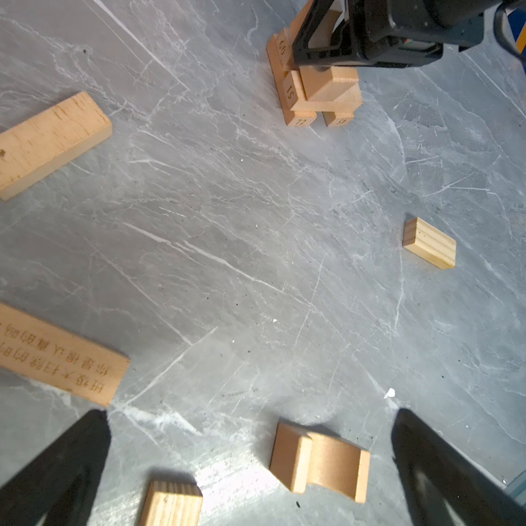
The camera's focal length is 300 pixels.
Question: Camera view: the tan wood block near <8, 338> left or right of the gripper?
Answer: left

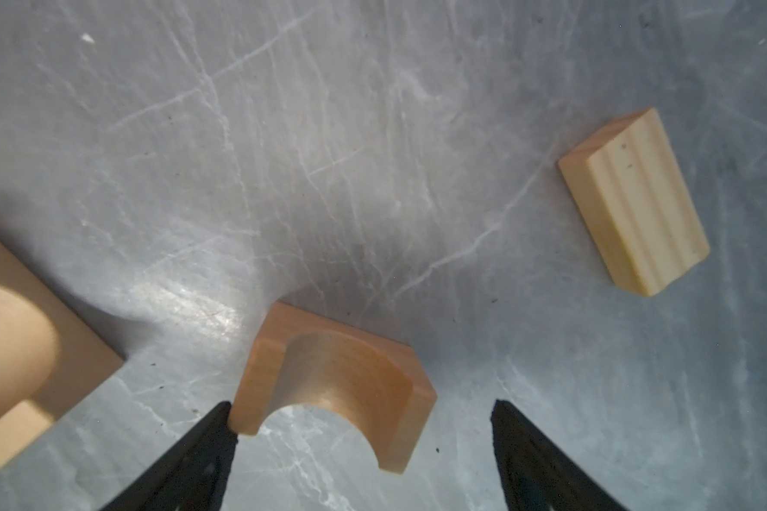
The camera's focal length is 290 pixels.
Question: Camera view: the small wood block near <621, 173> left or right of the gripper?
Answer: right

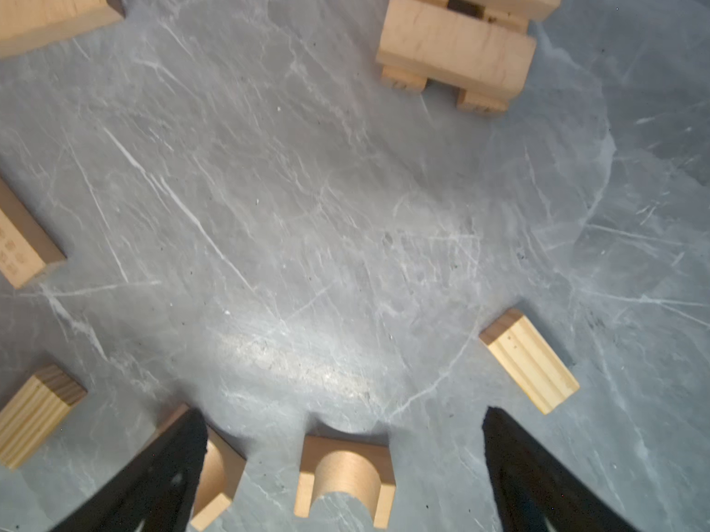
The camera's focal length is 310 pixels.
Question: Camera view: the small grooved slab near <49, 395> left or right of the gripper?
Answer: left

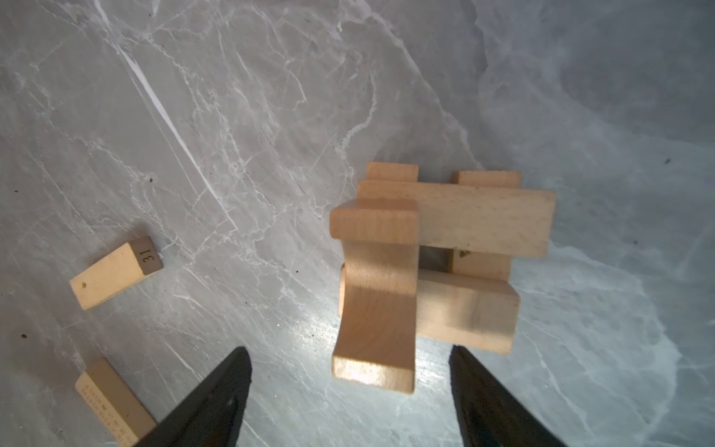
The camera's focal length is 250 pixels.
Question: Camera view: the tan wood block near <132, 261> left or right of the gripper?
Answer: left

